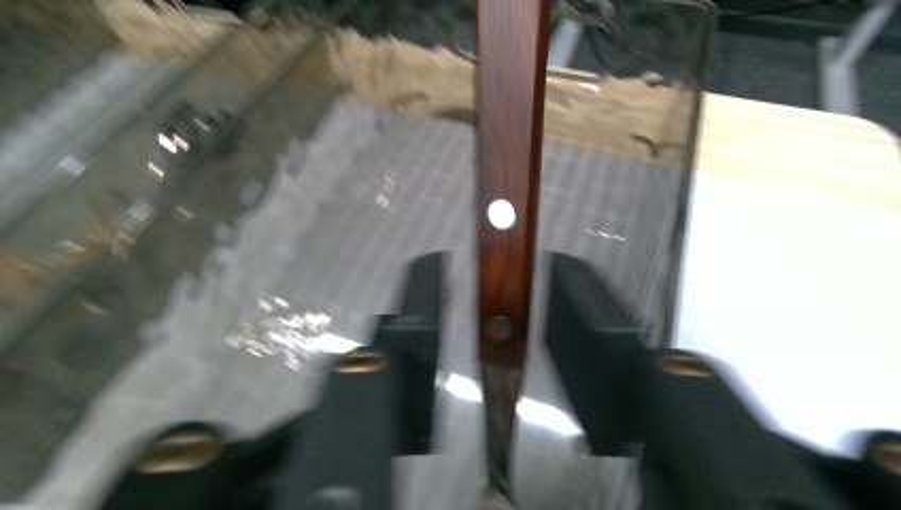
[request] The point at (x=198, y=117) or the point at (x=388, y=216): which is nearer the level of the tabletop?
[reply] The point at (x=388, y=216) is lower.
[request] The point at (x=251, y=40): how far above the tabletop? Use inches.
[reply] It's 2.5 inches up.
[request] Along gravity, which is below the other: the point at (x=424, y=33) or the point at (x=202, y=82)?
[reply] It's the point at (x=424, y=33).
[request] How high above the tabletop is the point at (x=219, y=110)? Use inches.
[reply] Its height is 2.0 inches.
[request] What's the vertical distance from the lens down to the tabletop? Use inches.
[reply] The camera is at 7.0 inches.
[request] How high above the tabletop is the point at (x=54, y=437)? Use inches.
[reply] It's 0.0 inches up.
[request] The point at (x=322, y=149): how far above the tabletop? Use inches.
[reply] It's 0.9 inches up.
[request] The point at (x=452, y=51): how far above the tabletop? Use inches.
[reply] Its height is 1.3 inches.
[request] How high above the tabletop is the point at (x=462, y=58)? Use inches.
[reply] Its height is 1.2 inches.
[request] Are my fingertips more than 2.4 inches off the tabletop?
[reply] yes
